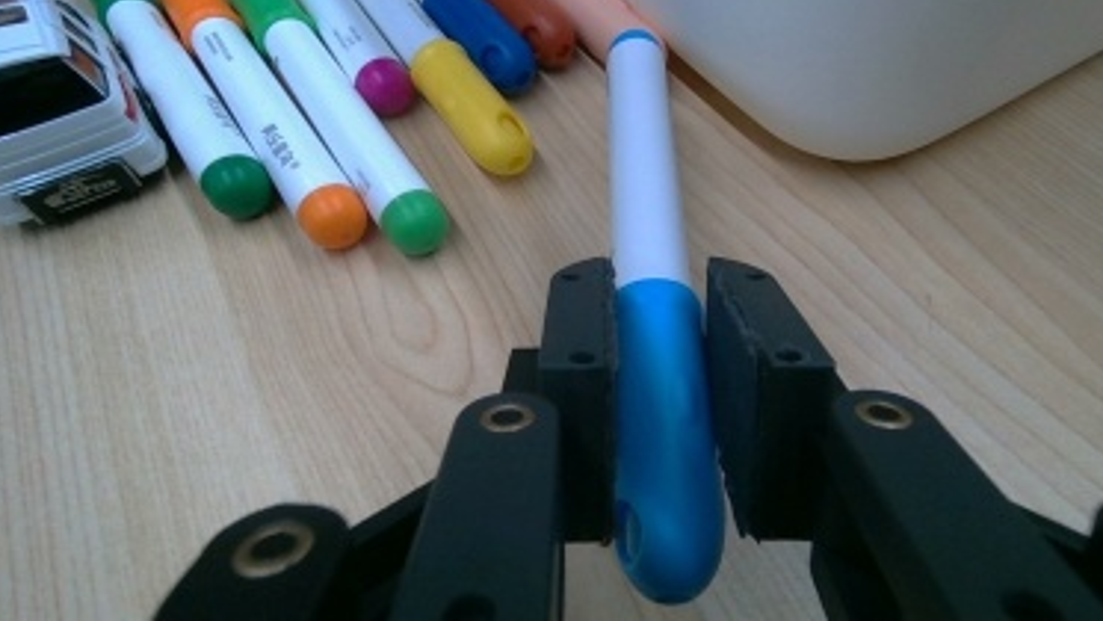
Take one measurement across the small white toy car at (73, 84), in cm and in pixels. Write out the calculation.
Real size ≈ 5.3 cm
Edges: (73, 7), (73, 217)
Size in pixels = 217 − 7 = 210 px
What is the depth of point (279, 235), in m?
0.158
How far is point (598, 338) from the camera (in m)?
0.078
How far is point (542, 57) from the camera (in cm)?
19.0
